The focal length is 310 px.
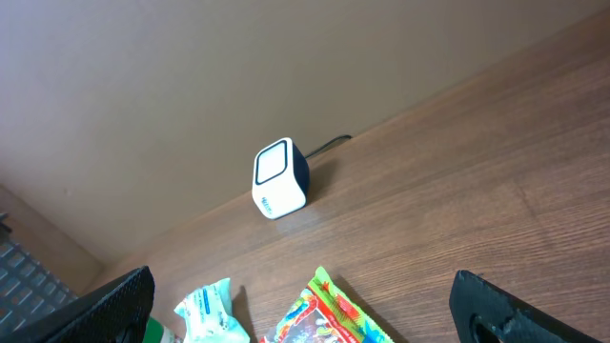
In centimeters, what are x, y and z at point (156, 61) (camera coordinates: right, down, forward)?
(-27.9, -21.0, 59.0)

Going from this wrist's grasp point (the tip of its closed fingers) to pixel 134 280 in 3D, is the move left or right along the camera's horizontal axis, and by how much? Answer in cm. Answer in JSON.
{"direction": "left", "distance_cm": 4.6}

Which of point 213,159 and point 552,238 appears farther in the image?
point 213,159

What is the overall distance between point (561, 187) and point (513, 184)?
4.0cm

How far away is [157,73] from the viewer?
0.605m

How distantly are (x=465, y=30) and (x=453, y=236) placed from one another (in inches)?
14.40

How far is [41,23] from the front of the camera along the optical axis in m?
0.579

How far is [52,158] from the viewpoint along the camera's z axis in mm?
766

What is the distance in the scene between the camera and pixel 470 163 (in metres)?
0.371

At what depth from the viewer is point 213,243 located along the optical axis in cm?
62.1

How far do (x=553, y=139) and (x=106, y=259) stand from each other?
3.682 ft

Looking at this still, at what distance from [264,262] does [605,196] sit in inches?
15.27

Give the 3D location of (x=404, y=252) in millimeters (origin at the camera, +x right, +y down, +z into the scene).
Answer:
(107, 87, 323)

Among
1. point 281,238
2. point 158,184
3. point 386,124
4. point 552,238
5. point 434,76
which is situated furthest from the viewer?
point 158,184

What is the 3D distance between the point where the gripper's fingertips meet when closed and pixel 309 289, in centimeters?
25.1

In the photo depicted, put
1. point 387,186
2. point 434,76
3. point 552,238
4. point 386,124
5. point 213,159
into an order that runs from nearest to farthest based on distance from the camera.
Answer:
point 552,238 < point 387,186 < point 434,76 < point 386,124 < point 213,159

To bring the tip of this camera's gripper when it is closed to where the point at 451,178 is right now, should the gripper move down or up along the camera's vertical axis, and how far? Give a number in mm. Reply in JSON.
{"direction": "up", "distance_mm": 25}

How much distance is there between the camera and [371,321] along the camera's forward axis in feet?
0.851

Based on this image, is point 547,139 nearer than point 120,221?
Yes

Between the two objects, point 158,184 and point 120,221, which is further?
point 120,221

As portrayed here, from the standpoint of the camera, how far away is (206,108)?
2.074 ft

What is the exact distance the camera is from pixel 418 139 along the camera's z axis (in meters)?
0.476

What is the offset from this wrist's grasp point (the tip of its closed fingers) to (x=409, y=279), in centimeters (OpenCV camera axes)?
(10.2, 6.9, 19.9)

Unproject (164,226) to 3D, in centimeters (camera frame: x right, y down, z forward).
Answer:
(-37.7, 15.3, 84.3)

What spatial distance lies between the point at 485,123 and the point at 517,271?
0.233 m

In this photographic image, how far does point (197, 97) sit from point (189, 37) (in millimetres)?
114

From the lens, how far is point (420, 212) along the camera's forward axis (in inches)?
13.95
